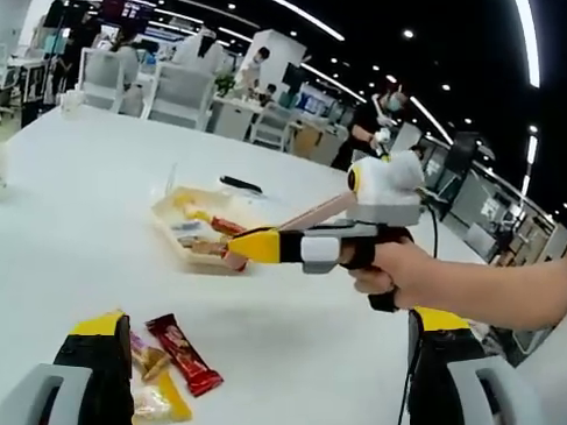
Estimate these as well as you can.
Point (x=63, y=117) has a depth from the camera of 53.5 cm.
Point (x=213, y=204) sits 48.9 cm from the camera.
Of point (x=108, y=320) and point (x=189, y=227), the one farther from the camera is point (x=189, y=227).
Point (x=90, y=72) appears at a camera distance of 122.7 cm.
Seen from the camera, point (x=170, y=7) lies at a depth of 390.4 cm.
